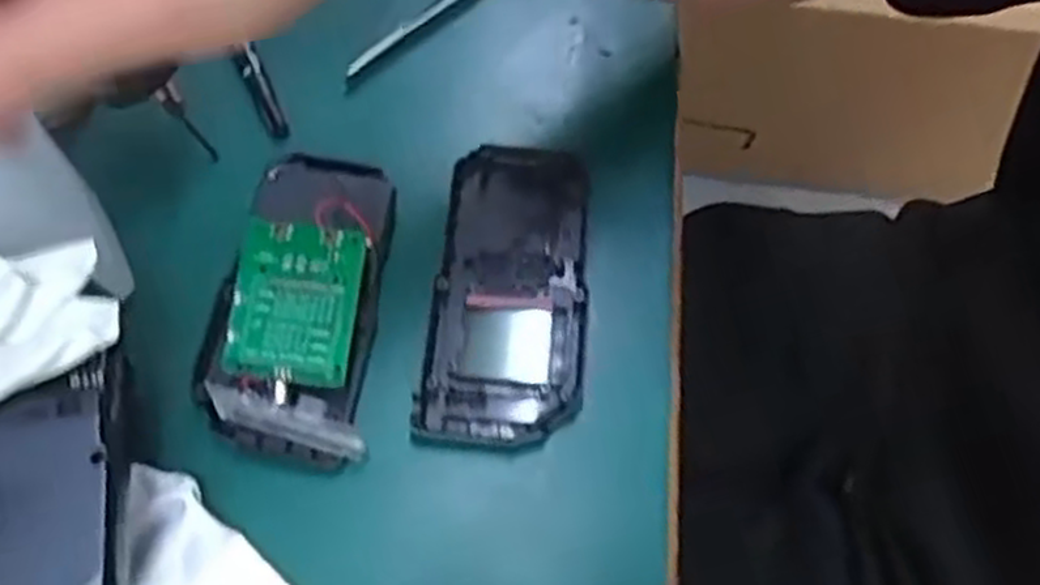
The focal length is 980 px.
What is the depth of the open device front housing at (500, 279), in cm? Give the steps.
Edge pixels: (523, 148), (493, 447)
Actual span: about 11.4 cm
Span in the image = sqrt((523 - 493)^2 + (447 - 148)^2) = 301 px
Depth = focal length * actual span / span in the image = 980 * 11.4 / 301 = 37.1 cm
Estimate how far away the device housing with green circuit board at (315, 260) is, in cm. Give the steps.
Edge pixels: (309, 154), (271, 456)
Actual span: about 11.1 cm
Span in the image = sqrt((309 - 271)^2 + (456 - 154)^2) = 304 px
Depth = focal length * actual span / span in the image = 980 * 11.1 / 304 = 35.8 cm
